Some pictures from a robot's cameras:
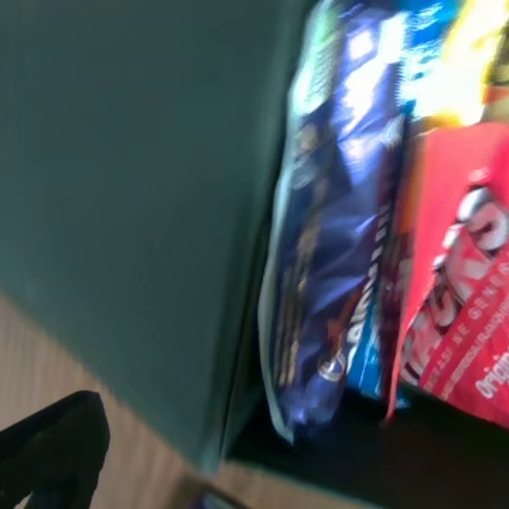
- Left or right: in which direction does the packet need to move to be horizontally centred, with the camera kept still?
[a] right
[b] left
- b
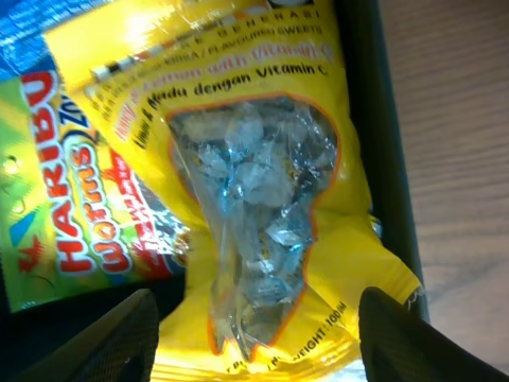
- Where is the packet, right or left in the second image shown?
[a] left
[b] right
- a
